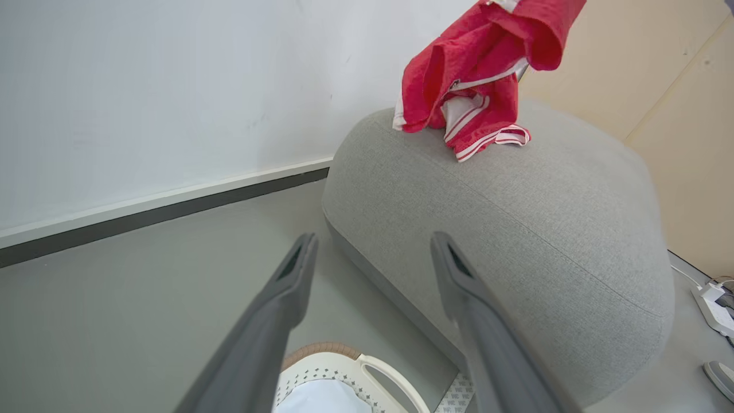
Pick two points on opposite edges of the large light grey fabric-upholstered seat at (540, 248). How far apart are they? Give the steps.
Real span ≈ 54.2 cm
Endpoints: (326, 185), (672, 287)
Apparent span = √((672 - 326)² + (287 - 185)²) = 361 px
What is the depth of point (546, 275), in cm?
34.1
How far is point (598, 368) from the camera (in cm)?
32.9
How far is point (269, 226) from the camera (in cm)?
66.0
